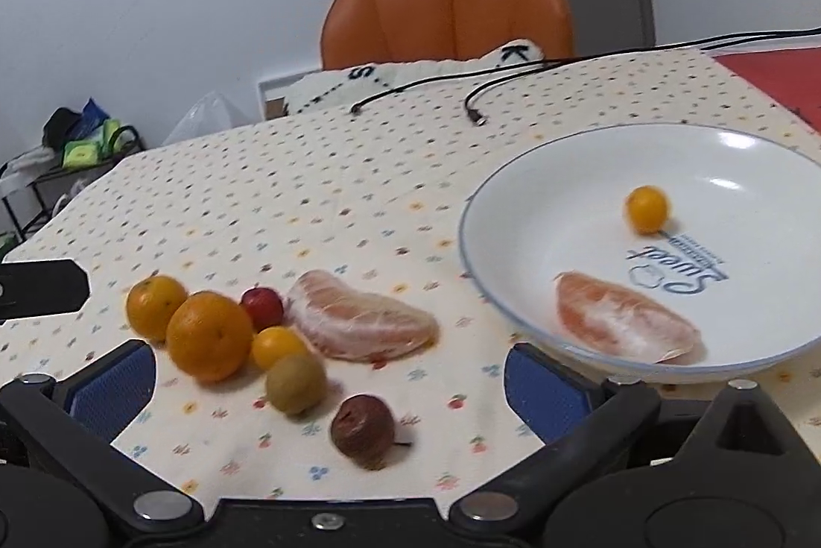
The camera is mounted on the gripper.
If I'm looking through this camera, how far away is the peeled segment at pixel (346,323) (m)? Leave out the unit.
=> 0.251
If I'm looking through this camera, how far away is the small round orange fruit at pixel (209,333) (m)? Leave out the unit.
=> 0.251
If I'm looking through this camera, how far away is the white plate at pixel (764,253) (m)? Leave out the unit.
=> 0.214
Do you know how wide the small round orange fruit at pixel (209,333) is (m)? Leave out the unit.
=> 0.041
